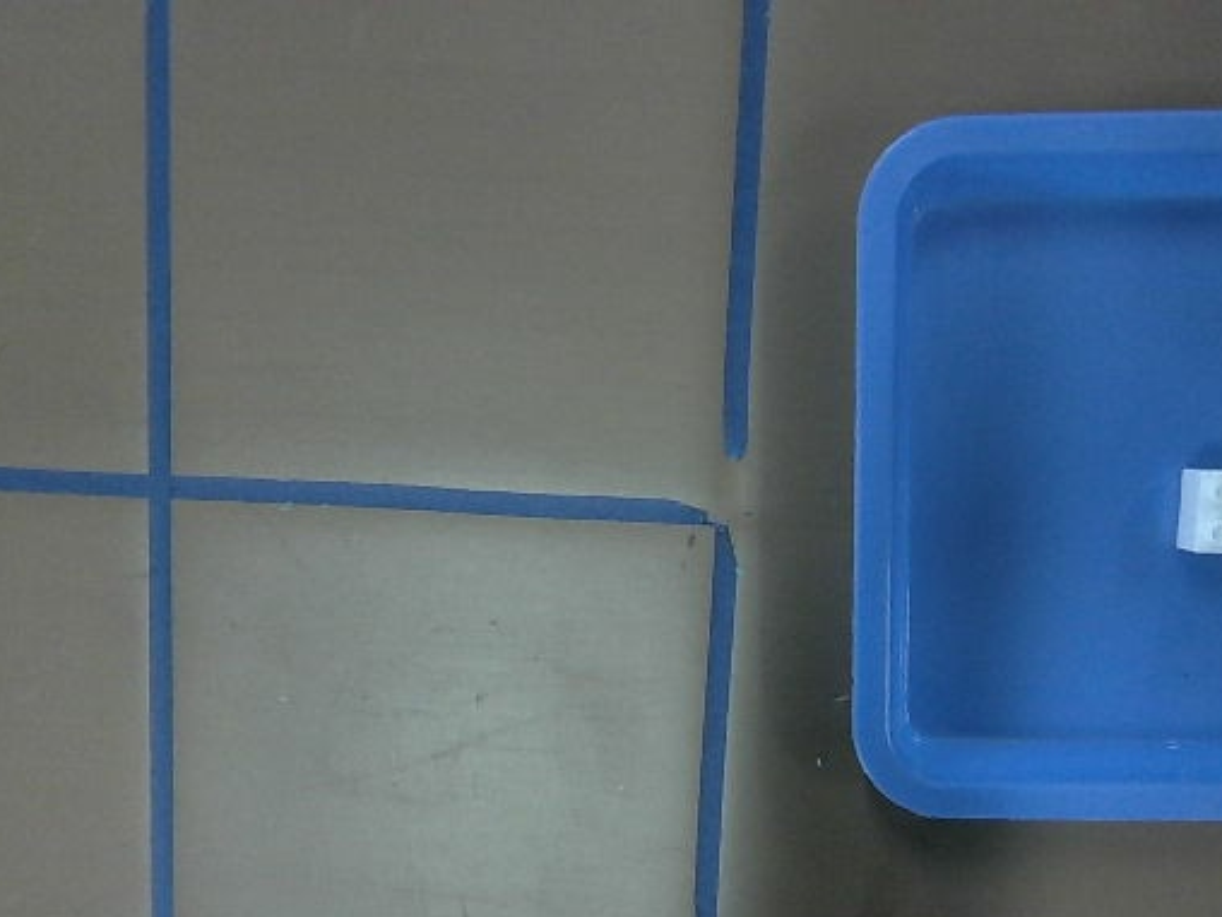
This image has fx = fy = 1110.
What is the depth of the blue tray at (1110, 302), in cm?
42.0
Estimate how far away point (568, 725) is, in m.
0.477
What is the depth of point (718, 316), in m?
0.453
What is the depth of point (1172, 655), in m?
0.458
